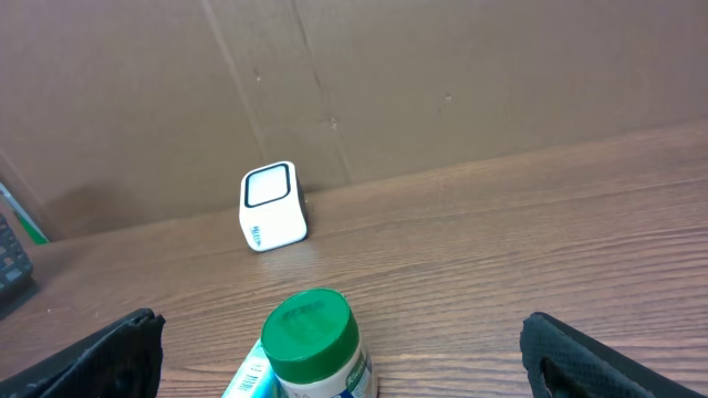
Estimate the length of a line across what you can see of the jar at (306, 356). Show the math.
Actual span: about 6.1 cm
Edge pixels: (273, 369), (360, 336)
Apparent span = sqrt((360 - 273)^2 + (369 - 336)^2) = 93 px
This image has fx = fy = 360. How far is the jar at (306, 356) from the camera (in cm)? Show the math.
Depth = focal length * actual span / apparent span = 360 * 6.1 / 93 = 23.6 cm
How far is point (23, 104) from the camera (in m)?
0.705
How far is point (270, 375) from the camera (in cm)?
26.6
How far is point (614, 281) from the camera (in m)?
0.308
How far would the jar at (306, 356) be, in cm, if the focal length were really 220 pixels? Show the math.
Depth = focal length * actual span / apparent span = 220 * 6.1 / 93 = 14.4 cm
